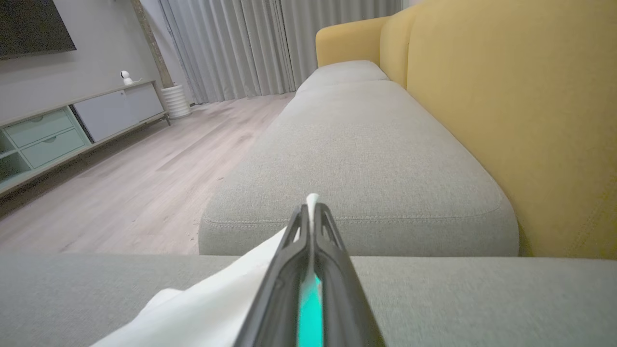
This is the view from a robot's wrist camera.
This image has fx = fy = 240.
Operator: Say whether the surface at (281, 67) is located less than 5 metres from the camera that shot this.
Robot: yep
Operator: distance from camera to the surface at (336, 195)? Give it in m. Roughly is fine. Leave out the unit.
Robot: 0.40
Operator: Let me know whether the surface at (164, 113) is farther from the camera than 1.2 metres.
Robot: yep
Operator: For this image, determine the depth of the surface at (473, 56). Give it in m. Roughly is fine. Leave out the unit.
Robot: 0.53
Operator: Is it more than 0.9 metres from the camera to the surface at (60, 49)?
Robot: yep
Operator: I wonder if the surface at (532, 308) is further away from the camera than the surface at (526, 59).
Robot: nope
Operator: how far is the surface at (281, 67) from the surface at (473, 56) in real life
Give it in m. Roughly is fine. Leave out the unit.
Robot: 3.03
